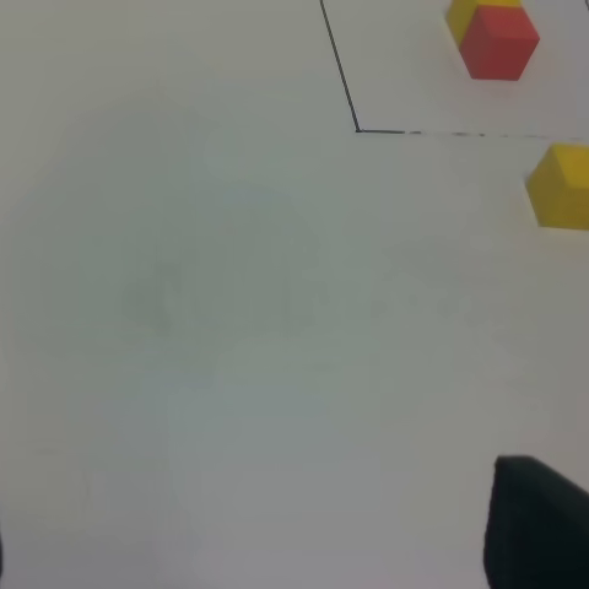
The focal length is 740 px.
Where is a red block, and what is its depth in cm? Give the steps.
Location: (500, 42)
Opposite edges: (463, 40), (535, 46)
Size in the image = sqrt((535 - 463)^2 + (46 - 40)^2) = 72 px
Real size: about 5.6 cm
Depth = focal length * real size / size in the image = 740 * 5.6 / 72 = 57.6 cm
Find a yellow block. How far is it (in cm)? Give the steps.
Location: (571, 187)
Opposite edges: (568, 227), (575, 145)
Size in the image = sqrt((575 - 568)^2 + (227 - 145)^2) = 82 px
Real size: about 5.4 cm
Depth = focal length * real size / size in the image = 740 * 5.4 / 82 = 48.7 cm
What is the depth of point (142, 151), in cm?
50.0
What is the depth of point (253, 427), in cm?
38.6
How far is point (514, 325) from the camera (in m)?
0.450
